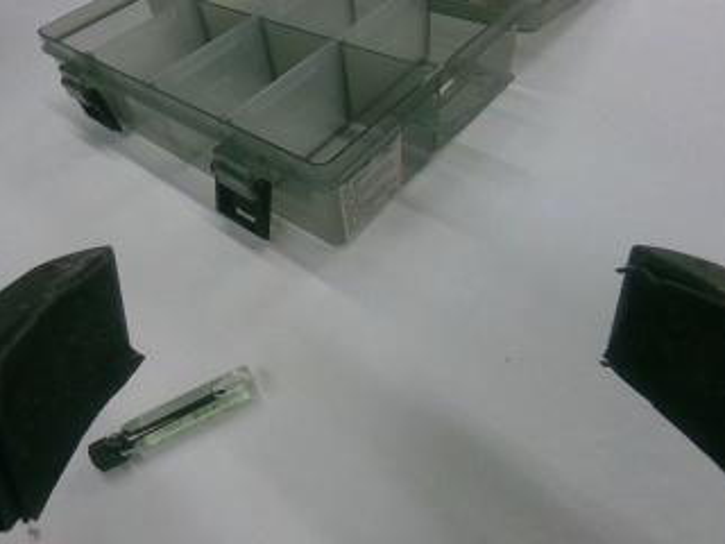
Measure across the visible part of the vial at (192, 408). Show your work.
Real size ~ 5.2 cm
Endpoints: (91, 460), (252, 378)
Size in pixels = sqrt((252 - 91)**2 + (460 - 378)**2) = 181 px
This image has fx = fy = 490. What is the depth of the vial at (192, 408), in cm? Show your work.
Depth = focal length * real size / size in pixels = 490 * 5.2 / 181 = 14.1 cm
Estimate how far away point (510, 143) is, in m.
0.209
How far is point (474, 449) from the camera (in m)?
0.134
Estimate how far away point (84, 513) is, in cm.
13.9
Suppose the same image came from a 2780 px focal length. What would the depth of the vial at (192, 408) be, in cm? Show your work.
Depth = focal length * real size / size in pixels = 2780 * 5.2 / 181 = 79.9 cm
